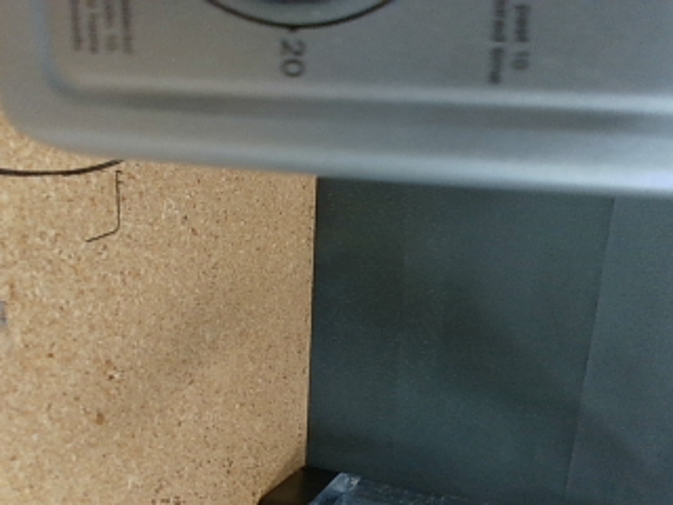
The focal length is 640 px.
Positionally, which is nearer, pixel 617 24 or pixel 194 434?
pixel 617 24

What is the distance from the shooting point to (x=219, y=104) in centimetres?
7.9

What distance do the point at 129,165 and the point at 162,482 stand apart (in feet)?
0.478

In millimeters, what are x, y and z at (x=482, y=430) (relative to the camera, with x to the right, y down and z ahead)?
(98, 130, 467)

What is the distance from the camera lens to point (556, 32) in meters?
0.071

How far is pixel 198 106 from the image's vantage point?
0.080 metres

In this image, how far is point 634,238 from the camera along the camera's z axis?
1.312 feet

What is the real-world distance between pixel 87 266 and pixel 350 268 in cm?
25.3

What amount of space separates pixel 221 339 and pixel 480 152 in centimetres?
27.6

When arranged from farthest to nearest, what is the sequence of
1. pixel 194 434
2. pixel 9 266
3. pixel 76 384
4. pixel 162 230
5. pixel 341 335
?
1. pixel 341 335
2. pixel 194 434
3. pixel 162 230
4. pixel 76 384
5. pixel 9 266

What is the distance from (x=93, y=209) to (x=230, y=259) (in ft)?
0.367

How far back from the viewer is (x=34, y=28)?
83mm

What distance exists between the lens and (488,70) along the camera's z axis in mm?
73

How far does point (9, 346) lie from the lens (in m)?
0.194

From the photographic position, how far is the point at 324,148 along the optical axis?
7.8 cm

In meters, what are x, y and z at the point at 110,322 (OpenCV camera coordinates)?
(-0.088, 0.027, 0.241)

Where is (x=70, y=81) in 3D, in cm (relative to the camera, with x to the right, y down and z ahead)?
(-3.6, -2.2, 8.3)

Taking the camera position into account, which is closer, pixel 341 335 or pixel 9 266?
pixel 9 266

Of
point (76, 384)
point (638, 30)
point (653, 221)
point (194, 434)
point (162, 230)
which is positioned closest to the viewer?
point (638, 30)

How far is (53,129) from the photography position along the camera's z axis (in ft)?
0.285

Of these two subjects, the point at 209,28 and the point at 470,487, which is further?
the point at 470,487

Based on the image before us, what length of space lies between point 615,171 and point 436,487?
0.458 meters
